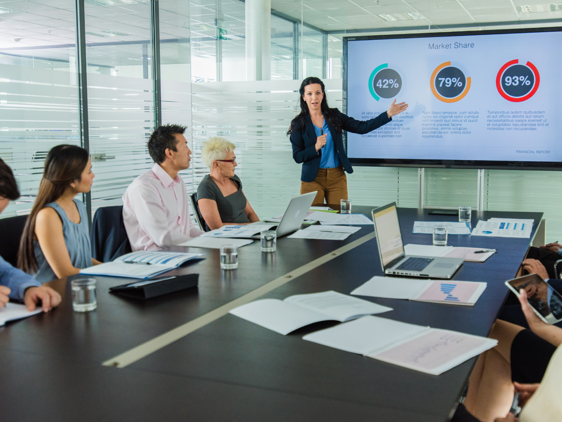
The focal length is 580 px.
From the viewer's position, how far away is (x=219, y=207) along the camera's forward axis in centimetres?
390

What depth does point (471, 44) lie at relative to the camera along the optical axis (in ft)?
16.9

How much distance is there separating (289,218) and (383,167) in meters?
2.95

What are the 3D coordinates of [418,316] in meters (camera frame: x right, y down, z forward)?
(0.40, 0.30, 1.66)

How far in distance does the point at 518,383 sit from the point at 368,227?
5.80 feet

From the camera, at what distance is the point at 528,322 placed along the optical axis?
1843 millimetres

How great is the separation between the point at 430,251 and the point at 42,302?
5.37 feet

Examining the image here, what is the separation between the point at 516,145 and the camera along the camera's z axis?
511 cm

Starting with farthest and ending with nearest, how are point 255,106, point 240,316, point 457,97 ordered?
point 255,106 → point 457,97 → point 240,316

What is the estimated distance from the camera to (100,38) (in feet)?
16.2

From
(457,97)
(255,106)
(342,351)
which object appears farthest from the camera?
(255,106)

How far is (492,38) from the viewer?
16.6 ft

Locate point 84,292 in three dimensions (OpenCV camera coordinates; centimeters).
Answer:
(-58, 24, 174)

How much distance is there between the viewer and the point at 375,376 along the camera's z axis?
1.25 m

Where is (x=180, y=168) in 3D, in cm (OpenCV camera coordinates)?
(-61, -25, 353)

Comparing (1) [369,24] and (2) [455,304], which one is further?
(1) [369,24]

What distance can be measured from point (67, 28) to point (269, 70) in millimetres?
2234

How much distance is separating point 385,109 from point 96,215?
323 cm

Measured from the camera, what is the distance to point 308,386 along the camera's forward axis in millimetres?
1211

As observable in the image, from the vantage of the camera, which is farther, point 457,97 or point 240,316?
point 457,97

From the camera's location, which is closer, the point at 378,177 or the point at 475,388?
the point at 475,388

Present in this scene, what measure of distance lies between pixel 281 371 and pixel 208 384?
167mm

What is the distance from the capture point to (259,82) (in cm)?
616
